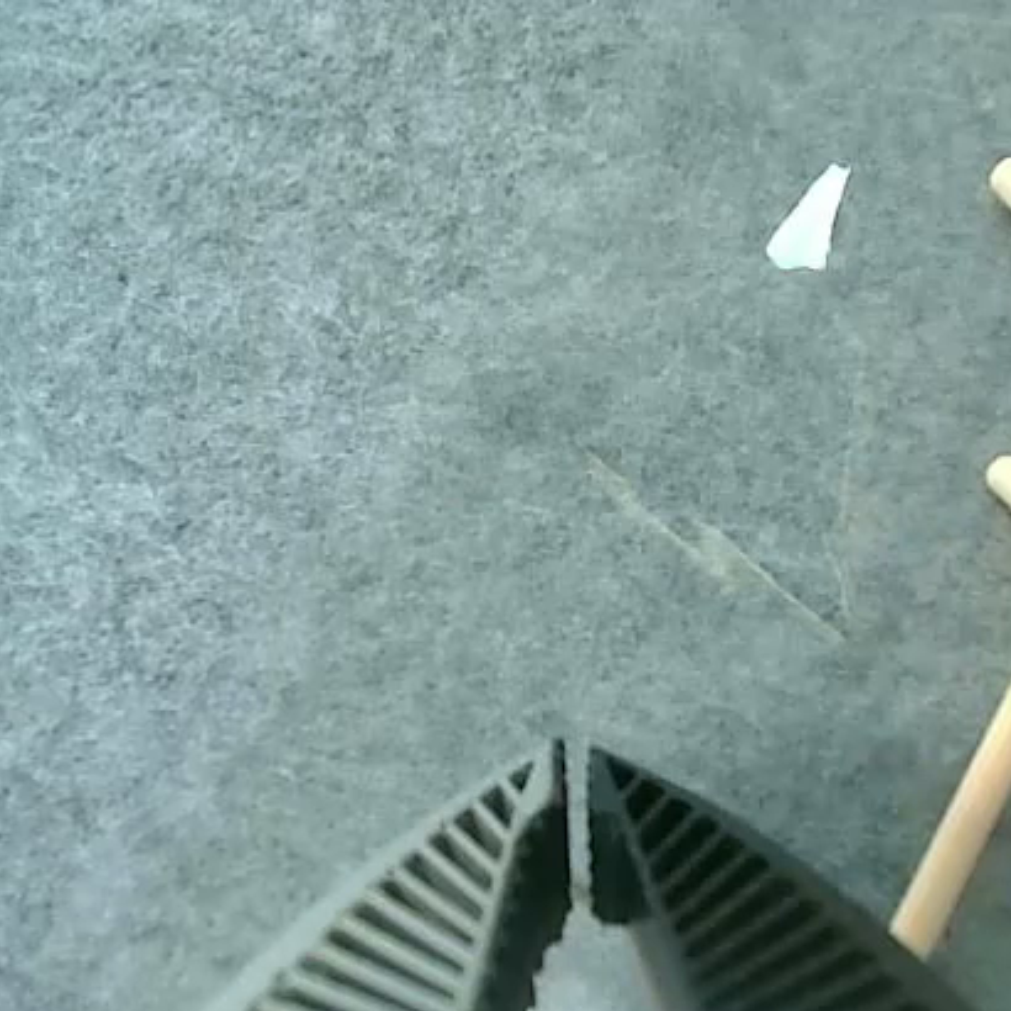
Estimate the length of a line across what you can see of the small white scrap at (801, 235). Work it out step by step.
Real size: about 1.2 cm
Edges: (793, 267), (816, 179)
Apparent size = sqrt((816 - 793)^2 + (267 - 179)^2) = 91 px
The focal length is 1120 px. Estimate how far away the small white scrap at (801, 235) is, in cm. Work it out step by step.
Distance from the camera = focal length * real size / apparent size = 1120 * 1.2 / 91 = 14.8 cm
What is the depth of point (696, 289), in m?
0.15
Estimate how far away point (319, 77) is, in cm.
16.0
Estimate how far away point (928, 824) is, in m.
0.14
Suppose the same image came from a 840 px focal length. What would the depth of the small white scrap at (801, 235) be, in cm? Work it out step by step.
Distance from the camera = focal length * real size / apparent size = 840 * 1.2 / 91 = 11.1 cm
